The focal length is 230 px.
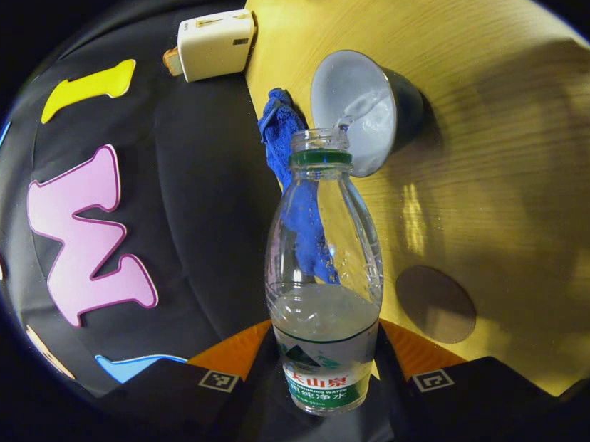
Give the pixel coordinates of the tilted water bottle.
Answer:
(323, 270)

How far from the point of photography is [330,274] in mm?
85

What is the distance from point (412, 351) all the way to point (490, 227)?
0.09 m

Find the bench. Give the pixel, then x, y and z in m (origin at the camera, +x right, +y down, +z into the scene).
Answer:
[505, 135], at (0.105, -0.051, 0.071)

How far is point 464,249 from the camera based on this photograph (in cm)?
12.6

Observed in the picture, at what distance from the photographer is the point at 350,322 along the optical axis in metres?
0.09

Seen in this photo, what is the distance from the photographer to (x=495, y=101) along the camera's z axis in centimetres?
6.6

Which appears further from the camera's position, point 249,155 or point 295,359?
point 249,155

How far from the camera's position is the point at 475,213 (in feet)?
0.36

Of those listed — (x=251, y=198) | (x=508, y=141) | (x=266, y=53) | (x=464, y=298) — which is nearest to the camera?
(x=508, y=141)

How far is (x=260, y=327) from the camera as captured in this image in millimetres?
118

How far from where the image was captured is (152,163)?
1.271ft

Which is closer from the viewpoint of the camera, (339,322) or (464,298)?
(339,322)

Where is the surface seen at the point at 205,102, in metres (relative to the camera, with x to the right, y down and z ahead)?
(-0.222, -0.312, 0.445)

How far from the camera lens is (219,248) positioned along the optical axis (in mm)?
437

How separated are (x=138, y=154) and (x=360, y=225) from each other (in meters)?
0.48

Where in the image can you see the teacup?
[363, 110]

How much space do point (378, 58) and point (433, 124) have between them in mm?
77

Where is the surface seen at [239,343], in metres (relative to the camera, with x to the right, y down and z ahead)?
(-0.030, 0.069, 0.098)

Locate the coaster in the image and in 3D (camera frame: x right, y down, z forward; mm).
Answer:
[435, 304], at (123, 87, 165)
